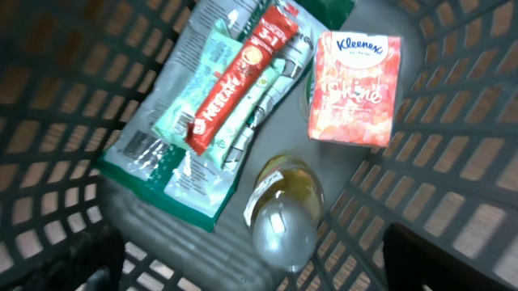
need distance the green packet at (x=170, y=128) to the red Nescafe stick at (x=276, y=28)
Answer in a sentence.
In the real scene, the green packet at (x=170, y=128) and the red Nescafe stick at (x=276, y=28) are separated by 14.0 centimetres, point to point.
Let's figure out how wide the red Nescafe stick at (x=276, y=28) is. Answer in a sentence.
The width of the red Nescafe stick at (x=276, y=28) is 2.6 centimetres.
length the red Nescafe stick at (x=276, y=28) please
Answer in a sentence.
The span of the red Nescafe stick at (x=276, y=28) along its longest direction is 15.3 centimetres.
